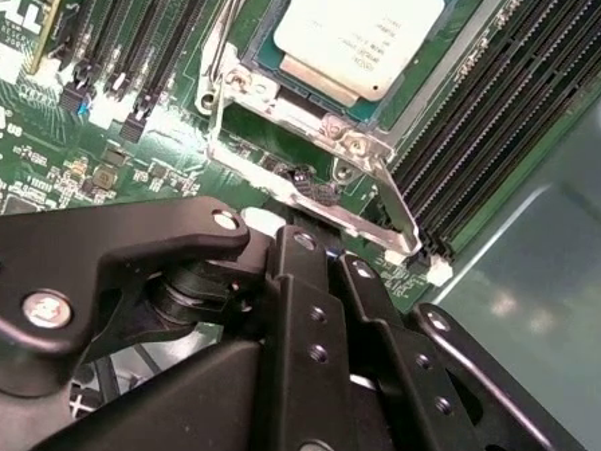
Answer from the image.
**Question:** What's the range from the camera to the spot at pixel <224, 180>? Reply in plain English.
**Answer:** The spot at pixel <224, 180> sits 198 millimetres from the camera.

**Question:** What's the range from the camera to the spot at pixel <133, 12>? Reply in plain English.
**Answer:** The spot at pixel <133, 12> sits 162 millimetres from the camera.

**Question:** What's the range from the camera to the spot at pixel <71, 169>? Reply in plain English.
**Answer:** The spot at pixel <71, 169> sits 188 millimetres from the camera.

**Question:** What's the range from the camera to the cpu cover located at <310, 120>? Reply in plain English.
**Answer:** The cpu cover located at <310, 120> sits 182 millimetres from the camera.

